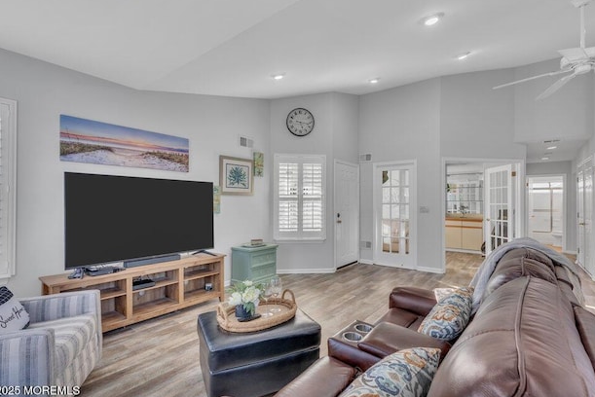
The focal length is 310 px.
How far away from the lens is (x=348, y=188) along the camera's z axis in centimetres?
575

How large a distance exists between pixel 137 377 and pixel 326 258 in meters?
3.51

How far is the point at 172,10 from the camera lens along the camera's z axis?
84.0 inches

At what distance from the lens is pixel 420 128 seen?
5.43 meters

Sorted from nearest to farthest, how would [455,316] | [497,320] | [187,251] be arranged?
1. [497,320]
2. [455,316]
3. [187,251]

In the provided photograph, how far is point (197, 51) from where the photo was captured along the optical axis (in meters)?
2.73

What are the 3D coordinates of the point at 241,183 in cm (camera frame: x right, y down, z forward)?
(-85, -22, 470)

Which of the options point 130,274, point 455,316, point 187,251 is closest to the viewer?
point 455,316

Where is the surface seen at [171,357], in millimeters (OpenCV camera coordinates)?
(-1002, 1270, 2476)

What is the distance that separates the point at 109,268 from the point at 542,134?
6.22m

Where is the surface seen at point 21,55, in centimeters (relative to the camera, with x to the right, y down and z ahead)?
(-240, -124, 272)

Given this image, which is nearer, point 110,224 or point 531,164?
point 110,224

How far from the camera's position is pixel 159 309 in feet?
10.4

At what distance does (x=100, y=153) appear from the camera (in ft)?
10.5

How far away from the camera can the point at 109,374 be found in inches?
88.4

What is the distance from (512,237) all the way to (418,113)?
8.66 ft

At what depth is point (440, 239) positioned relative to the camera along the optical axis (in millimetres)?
5279

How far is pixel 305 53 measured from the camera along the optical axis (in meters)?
3.53

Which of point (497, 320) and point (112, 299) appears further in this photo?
point (112, 299)

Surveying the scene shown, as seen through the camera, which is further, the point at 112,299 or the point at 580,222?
the point at 580,222

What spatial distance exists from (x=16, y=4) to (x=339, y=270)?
4954 mm

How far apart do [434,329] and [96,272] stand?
9.18 feet

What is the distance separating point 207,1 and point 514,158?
209 inches
